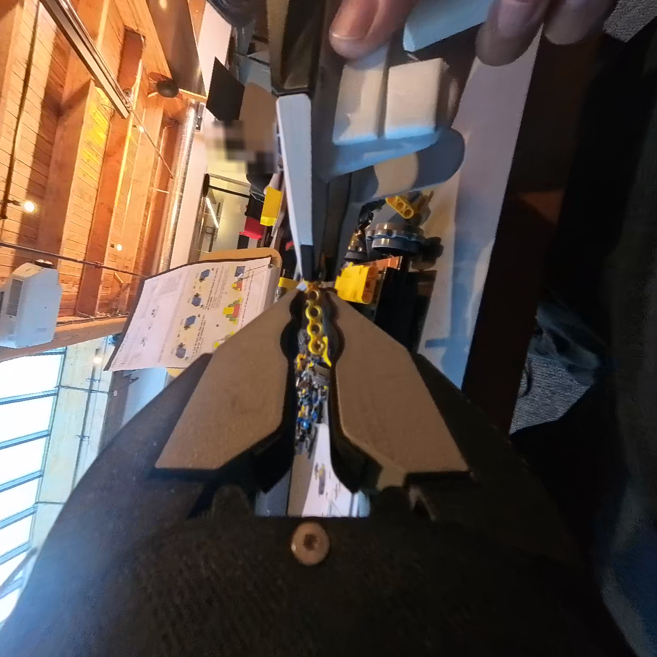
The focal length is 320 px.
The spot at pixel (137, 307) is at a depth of 86.9 centimetres.
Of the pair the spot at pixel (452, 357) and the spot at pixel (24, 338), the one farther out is the spot at pixel (24, 338).
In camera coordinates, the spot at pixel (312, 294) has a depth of 13.3 centimetres.
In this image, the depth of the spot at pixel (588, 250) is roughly 14.2 centimetres.
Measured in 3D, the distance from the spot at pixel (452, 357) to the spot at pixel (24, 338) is 370.1 centimetres.
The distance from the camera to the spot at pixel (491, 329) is 15.1 centimetres.
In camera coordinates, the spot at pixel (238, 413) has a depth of 7.6 centimetres.
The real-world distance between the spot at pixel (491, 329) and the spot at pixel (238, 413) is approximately 12.5 centimetres.
